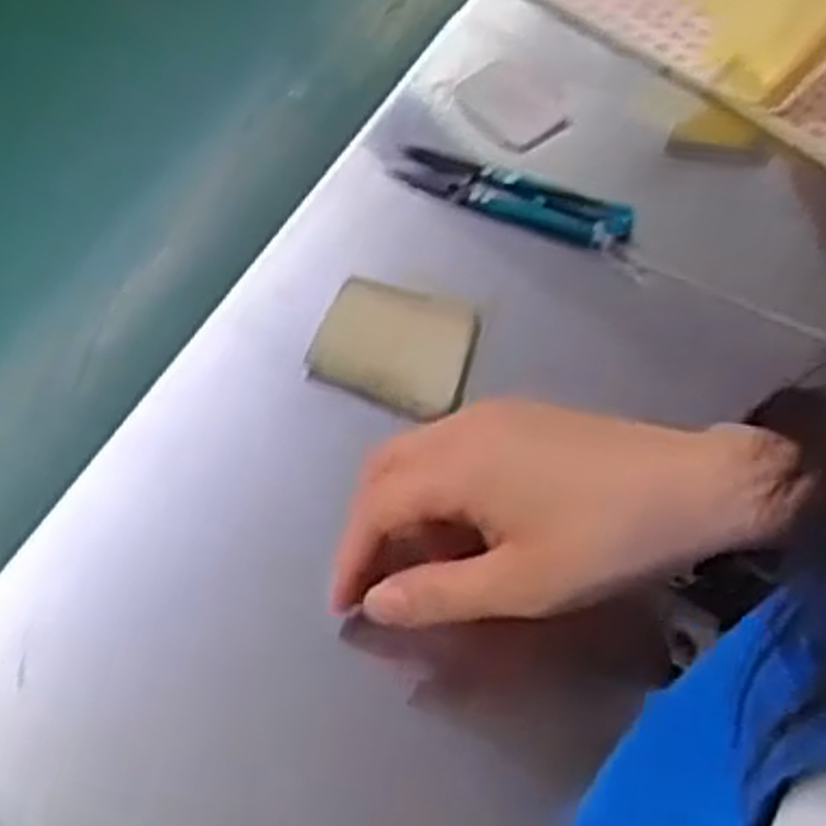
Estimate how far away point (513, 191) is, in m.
0.57
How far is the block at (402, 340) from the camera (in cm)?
53.9
